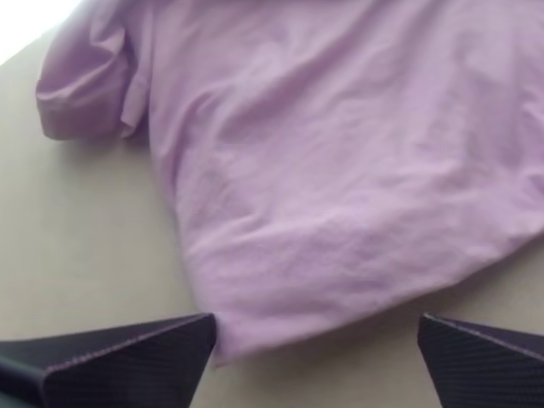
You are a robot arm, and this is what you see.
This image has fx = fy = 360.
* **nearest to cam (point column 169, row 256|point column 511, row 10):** point column 169, row 256
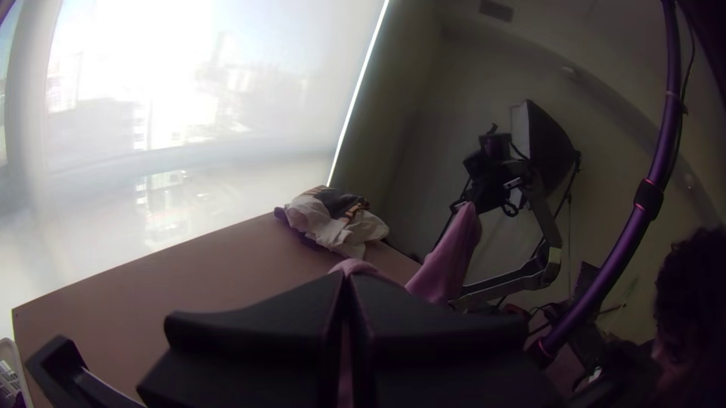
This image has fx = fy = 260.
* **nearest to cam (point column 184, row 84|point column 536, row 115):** point column 184, row 84
